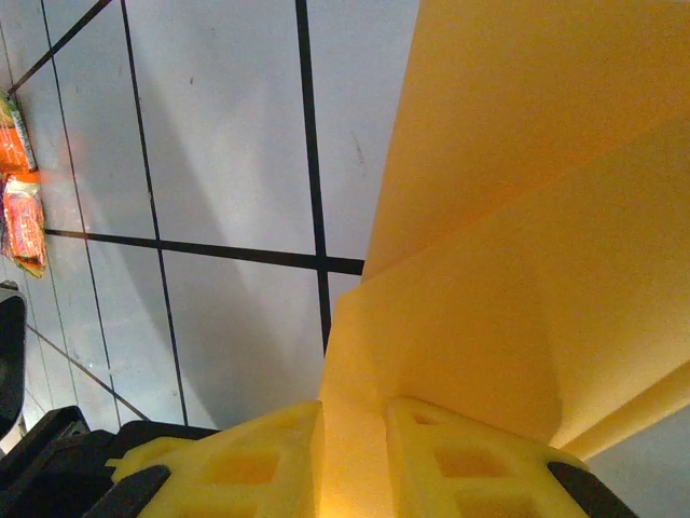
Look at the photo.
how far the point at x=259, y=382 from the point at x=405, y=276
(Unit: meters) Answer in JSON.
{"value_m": 0.083}
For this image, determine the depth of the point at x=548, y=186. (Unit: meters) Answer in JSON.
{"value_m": 0.066}
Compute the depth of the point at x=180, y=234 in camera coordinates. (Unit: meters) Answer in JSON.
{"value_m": 0.165}
